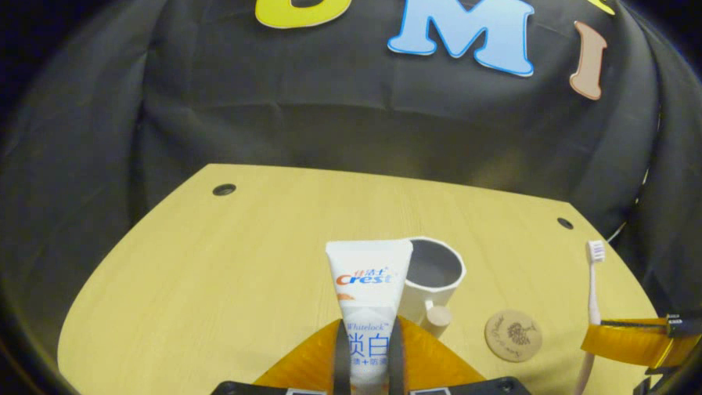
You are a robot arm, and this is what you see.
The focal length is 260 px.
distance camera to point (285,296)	30.7 cm.
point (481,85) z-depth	52.9 cm.
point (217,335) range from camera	23.6 cm.
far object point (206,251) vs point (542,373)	Point (206,251).
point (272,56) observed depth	55.4 cm.
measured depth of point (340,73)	57.2 cm.
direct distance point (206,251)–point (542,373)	56.9 cm.
